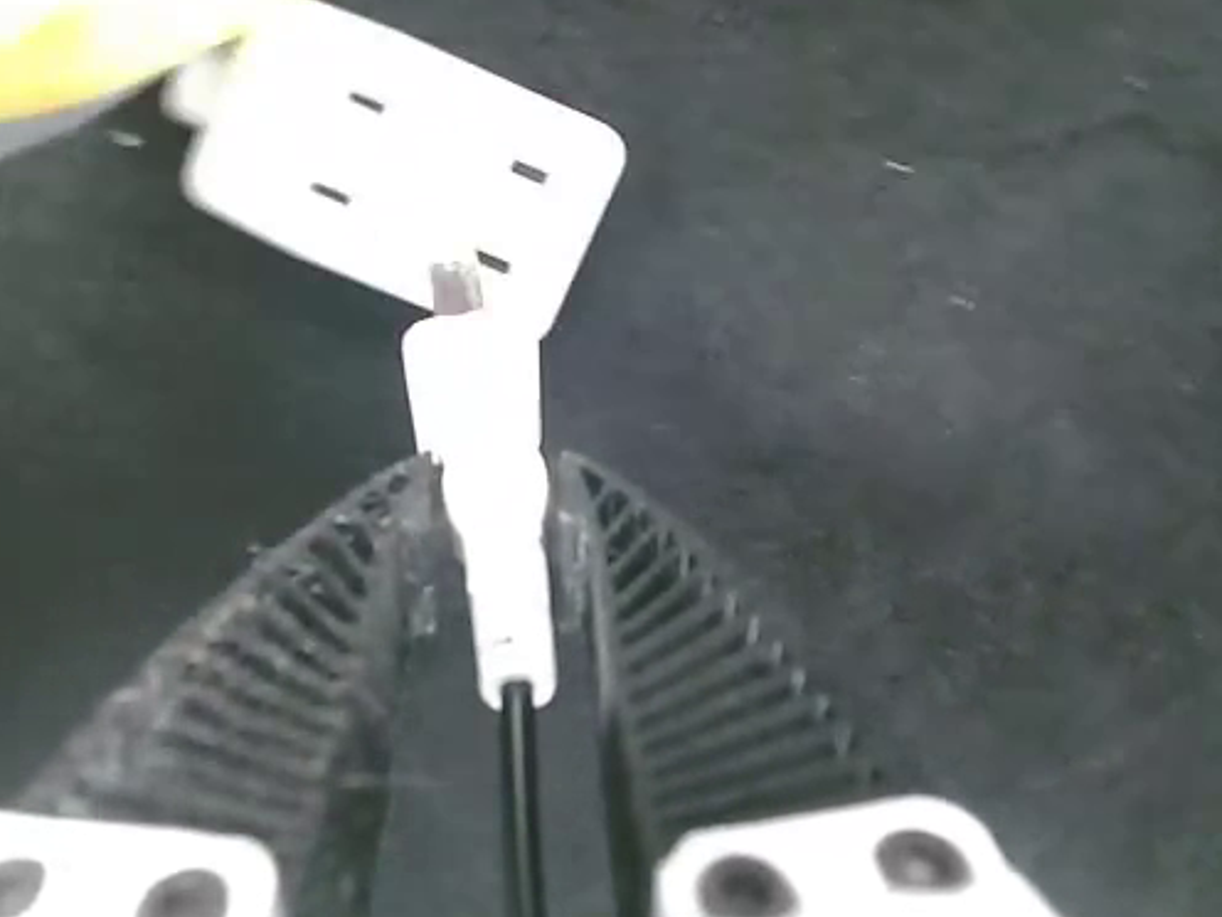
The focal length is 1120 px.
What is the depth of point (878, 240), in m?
0.160
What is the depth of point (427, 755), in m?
0.177
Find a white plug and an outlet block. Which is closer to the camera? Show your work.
White plug: at (476, 405), depth: about 12.9 cm
Outlet block: at (400, 151), depth: about 15.1 cm
Comparison: 12.9 < 15.1
Answer: white plug
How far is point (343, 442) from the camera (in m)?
0.167
